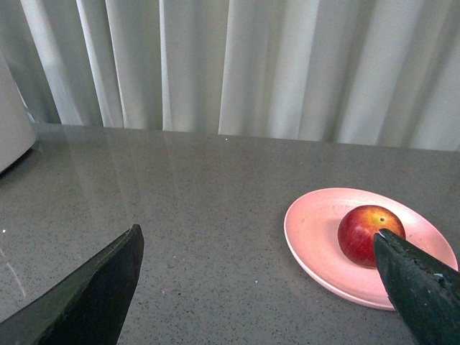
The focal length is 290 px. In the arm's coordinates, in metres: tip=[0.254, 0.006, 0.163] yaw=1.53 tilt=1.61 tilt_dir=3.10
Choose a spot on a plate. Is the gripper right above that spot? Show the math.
Plate: pixel (316, 238)
Spot straight below the gripper: below the image
Offset right in the image ≈ 0.128 m
Offset up in the image ≈ 0.256 m
Image right, in the arm's axes = (cos(yaw), sin(yaw)) = (cos(1.53), sin(1.53)) = (0.041, 0.999)
Image up, in the arm's axes = (-sin(yaw), cos(yaw)) = (-0.999, 0.041)
Move = offset right × image right + offset up × image up = 0.128 × (0.041, 0.999) + 0.256 × (-0.999, 0.041) = (-0.250, 0.138) m
New position = tip + move = (0.254, 0.006) + (-0.250, 0.138) = (0.004, 0.144) m
Distance to move = √((-0.250)² + 0.138²) = 0.286 m
Lined up (within 0.02 m)? 0.286 ≥ 0.02, so no
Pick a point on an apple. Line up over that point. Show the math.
Apple: pixel (366, 231)
Spot straight below the gripper: below the image
Offset right in the image ≈ 0.168 m
Offset up in the image ≈ 0.203 m
Image right, in the arm's axes = (cos(yaw), sin(yaw)) = (cos(1.53), sin(1.53)) = (0.041, 0.999)
Image up, in the arm's axes = (-sin(yaw), cos(yaw)) = (-0.999, 0.041)
Move = offset right × image right + offset up × image up = 0.168 × (0.041, 0.999) + 0.203 × (-0.999, 0.041) = (-0.196, 0.176) m
New position = tip + move = (0.254, 0.006) + (-0.196, 0.176) = (0.058, 0.182) m
Distance to move = √((-0.196)² + 0.176²) = 0.263 m
Lined up already (within 0.02 m)? 0.263 ≥ 0.02, so no
